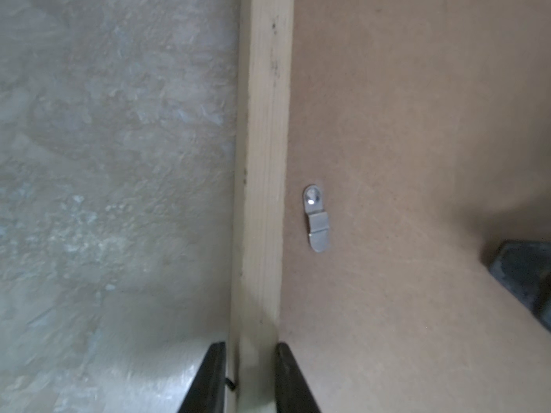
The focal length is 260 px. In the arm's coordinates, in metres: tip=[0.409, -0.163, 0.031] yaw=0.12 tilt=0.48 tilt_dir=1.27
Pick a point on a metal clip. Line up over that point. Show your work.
Metal clip: pixel (316, 214)
Spot straight below the gripper: (246, 360)
Gap right in the image ≈ 0.028 m
Gap up in the image ≈ 0.048 m
Image right, in the arm's axes = (cos(yaw), sin(yaw)) = (cos(0.12), sin(0.12)) = (0.993, 0.120)
Image up, in the arm's axes = (-sin(yaw), cos(yaw)) = (-0.120, 0.993)
Move = gap right × image right + gap up × image up = 0.028 × (0.993, 0.120) + 0.048 × (-0.120, 0.993) = (0.022, 0.051) m
Goal = tip + move = (0.409, -0.163) + (0.022, 0.051) = (0.431, -0.112) m
Distance to move = √(0.022² + 0.051²) = 0.056 m
Already lined up (within 0.02 m)? 0.056 ≥ 0.02, so no
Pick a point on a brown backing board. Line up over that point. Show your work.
Brown backing board: pixel (466, 116)
Spot straight below the gripper: (246, 360)
Gap right in the image ≈ 0.086 m
Gap up in the image ≈ 0.083 m
Image right, in the arm's axes = (cos(yaw), sin(yaw)) = (cos(0.12), sin(0.12)) = (0.993, 0.120)
Image up, in the arm's axes = (-sin(yaw), cos(yaw)) = (-0.120, 0.993)
Move = gap right × image right + gap up × image up = 0.086 × (0.993, 0.120) + 0.083 × (-0.120, 0.993) = (0.075, 0.093) m
Goal = tip + move = (0.409, -0.163) + (0.075, 0.093) = (0.484, -0.070) m
Distance to move = √(0.075² + 0.093²) = 0.119 m
Already lined up (within 0.02 m)? 0.119 ≥ 0.02, so no
